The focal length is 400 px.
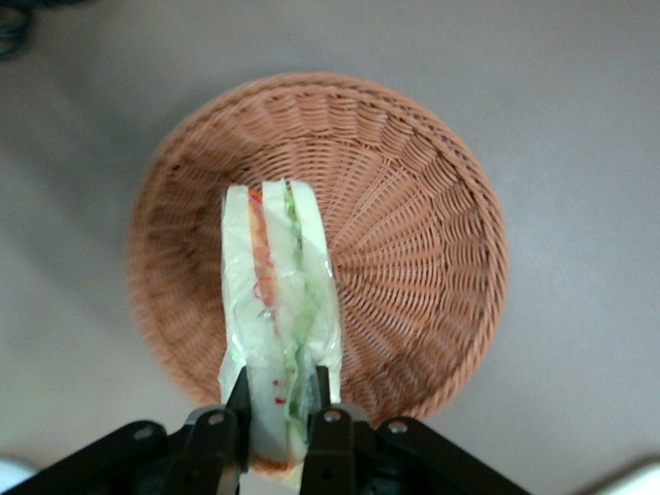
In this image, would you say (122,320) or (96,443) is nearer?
(96,443)

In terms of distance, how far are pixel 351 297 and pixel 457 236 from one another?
101mm

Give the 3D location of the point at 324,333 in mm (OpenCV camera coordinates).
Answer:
(-3, 30, 149)

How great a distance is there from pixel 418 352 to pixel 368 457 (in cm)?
25.0

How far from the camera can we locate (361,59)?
0.320 m

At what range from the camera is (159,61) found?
33.2cm

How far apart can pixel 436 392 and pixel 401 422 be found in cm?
22.3

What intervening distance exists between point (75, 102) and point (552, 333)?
0.466 meters

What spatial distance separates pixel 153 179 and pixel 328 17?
0.187m

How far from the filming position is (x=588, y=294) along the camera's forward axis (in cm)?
34.8

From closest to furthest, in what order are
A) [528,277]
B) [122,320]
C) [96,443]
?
[96,443], [528,277], [122,320]

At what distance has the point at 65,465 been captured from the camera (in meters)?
0.094

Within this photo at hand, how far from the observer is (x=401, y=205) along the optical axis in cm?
32.9

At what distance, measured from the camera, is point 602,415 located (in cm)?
37.0

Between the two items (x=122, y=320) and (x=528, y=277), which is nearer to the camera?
(x=528, y=277)

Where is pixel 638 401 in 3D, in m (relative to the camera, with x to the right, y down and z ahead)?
(0.281, 0.137, 0.365)

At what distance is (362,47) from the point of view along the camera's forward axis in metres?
0.319

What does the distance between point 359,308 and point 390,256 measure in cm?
5.3

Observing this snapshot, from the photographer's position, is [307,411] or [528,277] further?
[528,277]

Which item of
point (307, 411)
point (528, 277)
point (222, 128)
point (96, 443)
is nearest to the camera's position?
point (96, 443)

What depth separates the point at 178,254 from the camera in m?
0.338

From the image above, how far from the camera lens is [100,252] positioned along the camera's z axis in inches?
14.63

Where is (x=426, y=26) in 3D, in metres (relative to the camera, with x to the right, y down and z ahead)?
(0.074, -0.178, 0.312)
